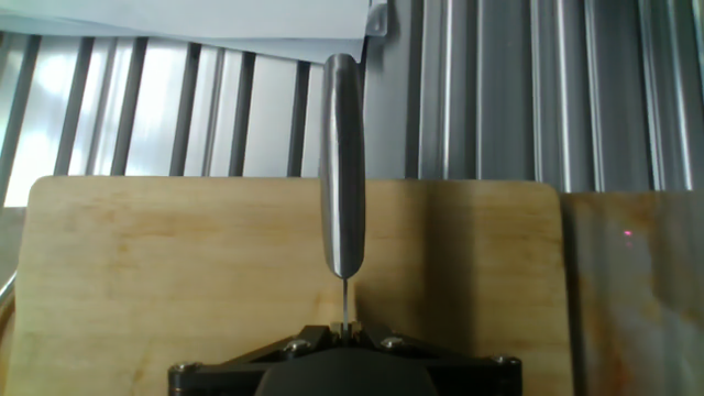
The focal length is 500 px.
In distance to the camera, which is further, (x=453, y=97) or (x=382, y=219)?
(x=453, y=97)

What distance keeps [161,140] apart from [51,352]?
0.147 m

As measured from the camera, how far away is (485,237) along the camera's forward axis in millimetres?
306

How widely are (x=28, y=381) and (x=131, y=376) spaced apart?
0.062m

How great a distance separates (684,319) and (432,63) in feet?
0.759

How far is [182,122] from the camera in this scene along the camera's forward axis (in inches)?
13.70

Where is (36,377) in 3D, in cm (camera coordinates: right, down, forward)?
(-18.7, 10.8, 29.2)

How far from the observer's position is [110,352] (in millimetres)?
295

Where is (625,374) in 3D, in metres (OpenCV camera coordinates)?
(0.163, 0.110, 0.302)

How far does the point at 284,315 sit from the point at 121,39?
0.234 m

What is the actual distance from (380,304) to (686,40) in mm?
286

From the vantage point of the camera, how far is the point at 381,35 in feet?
1.166

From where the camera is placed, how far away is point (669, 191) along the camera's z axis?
32.8 centimetres

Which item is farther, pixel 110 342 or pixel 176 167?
pixel 176 167

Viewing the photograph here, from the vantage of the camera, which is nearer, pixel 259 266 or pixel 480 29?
pixel 259 266

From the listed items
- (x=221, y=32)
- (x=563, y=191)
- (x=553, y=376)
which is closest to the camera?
(x=553, y=376)

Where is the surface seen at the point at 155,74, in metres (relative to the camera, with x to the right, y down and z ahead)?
(-0.143, -0.085, 0.357)

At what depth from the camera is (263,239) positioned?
309 millimetres

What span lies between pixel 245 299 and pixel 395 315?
91 millimetres

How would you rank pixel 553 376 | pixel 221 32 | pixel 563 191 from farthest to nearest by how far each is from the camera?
pixel 221 32 > pixel 563 191 > pixel 553 376

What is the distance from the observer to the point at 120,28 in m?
0.355

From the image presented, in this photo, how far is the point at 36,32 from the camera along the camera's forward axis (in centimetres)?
35.6

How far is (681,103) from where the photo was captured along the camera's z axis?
0.341 m
